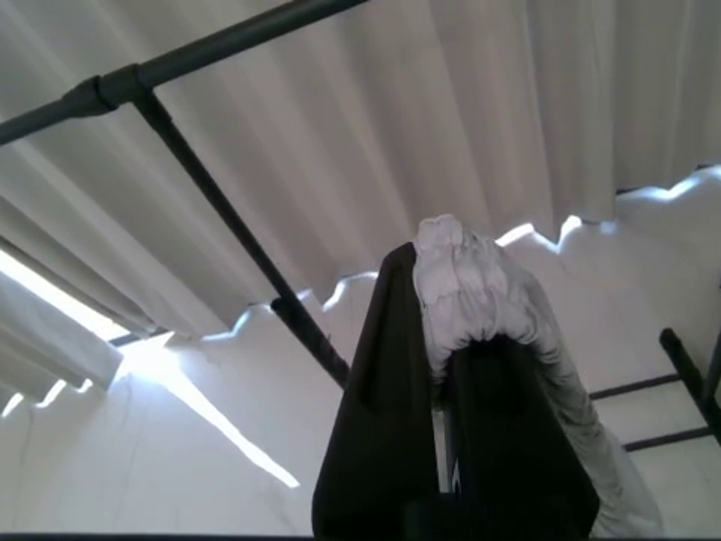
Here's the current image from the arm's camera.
Looking through the camera, the surface at x=682, y=355 is about 120 centimetres away.
As the crow flies, the surface at x=493, y=104 to the surface at x=703, y=283 is 78 centimetres.
Measured in 3D, the distance from the surface at x=682, y=355 to the surface at x=23, y=74 is 178 centimetres.
In this image, the depth of the surface at x=23, y=74 is roughly 121 centimetres.
Taking depth into account, the surface at x=311, y=293 and the surface at x=598, y=143 are 106 centimetres apart.
The camera depth at the surface at x=703, y=283 is 134 centimetres.
The surface at x=598, y=143 is at a depth of 136 centimetres.
Between the surface at x=311, y=293 and the surface at x=362, y=148, the object deeper in the scene is the surface at x=311, y=293.
